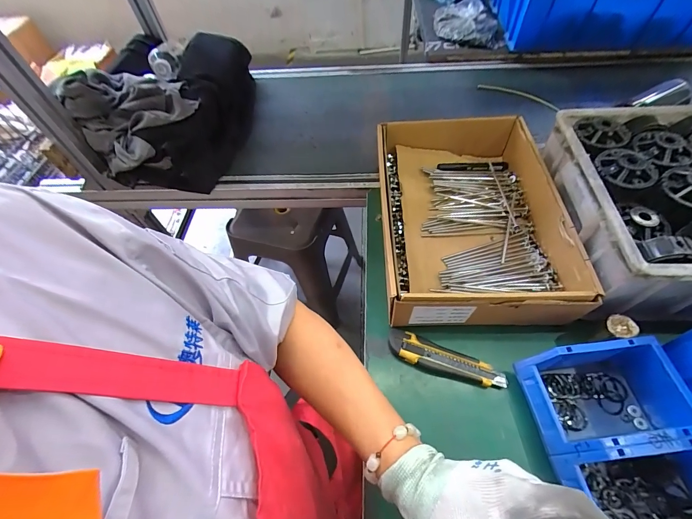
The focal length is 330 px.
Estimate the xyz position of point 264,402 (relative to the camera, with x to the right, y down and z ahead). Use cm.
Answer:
(-6.0, 10.5, 24.1)

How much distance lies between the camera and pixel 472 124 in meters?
0.610

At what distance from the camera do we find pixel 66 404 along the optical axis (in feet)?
0.479

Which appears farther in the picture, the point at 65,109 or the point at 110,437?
the point at 65,109

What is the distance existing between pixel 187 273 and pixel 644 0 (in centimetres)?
116.9

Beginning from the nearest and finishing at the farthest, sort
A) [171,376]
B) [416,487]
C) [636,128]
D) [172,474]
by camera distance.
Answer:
1. [172,474]
2. [171,376]
3. [416,487]
4. [636,128]

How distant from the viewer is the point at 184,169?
2.184 feet

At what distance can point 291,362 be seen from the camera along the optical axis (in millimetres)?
320

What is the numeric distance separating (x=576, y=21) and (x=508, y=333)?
841mm

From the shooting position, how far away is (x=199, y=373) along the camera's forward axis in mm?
207

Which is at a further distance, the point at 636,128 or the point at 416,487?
the point at 636,128

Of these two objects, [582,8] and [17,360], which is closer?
[17,360]

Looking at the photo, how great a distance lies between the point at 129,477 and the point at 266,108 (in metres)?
0.868

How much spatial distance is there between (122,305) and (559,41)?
1147 mm

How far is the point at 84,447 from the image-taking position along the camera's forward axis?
0.146m

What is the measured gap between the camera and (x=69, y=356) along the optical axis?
0.513 ft

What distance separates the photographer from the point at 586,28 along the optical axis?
834mm

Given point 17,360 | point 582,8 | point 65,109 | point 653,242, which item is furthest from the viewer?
point 582,8

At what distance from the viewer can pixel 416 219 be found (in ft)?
1.798

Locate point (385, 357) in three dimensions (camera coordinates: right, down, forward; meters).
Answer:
(0.056, 0.139, 0.469)

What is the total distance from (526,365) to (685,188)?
29.9cm

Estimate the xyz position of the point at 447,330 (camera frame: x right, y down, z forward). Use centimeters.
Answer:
(15.0, 10.6, 48.6)

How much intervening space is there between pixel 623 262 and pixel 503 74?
0.779 metres
